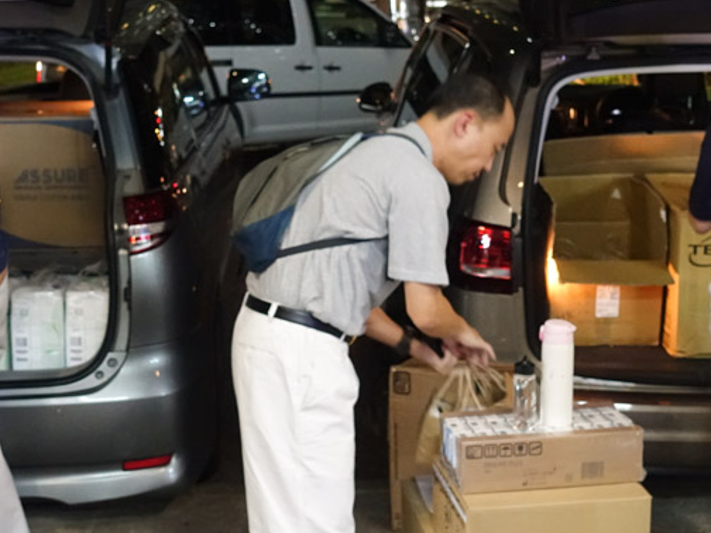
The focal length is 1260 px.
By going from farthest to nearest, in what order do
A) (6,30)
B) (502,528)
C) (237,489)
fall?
(237,489), (6,30), (502,528)

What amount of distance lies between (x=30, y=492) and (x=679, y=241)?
269 cm

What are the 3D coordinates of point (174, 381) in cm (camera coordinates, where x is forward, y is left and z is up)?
(417, 60, -38)

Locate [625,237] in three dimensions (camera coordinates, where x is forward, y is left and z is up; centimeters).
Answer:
(549, -117, 13)

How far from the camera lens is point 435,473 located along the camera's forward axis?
3.31 m

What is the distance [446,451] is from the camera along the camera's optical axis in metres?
3.19

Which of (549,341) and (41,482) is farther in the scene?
(41,482)

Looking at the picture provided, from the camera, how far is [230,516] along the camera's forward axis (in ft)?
15.0

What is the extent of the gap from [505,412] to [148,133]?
163 centimetres

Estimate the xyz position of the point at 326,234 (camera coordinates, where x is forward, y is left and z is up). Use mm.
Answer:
(3047, 70, 77)

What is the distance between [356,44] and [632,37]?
25.0 feet

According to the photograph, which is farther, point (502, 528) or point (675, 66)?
point (675, 66)

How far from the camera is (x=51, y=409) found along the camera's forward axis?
162 inches

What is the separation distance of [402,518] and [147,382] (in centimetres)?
100

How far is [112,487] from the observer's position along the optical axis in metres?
4.18

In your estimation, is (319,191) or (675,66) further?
(675,66)

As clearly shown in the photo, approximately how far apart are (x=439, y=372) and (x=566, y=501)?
0.81 meters

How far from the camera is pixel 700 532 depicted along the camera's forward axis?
14.6 feet

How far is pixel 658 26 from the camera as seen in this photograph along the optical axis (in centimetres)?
415

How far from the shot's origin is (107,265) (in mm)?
4397

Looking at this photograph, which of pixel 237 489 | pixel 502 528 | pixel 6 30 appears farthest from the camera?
pixel 237 489

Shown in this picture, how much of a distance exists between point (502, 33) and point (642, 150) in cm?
151

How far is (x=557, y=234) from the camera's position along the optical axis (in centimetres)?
546
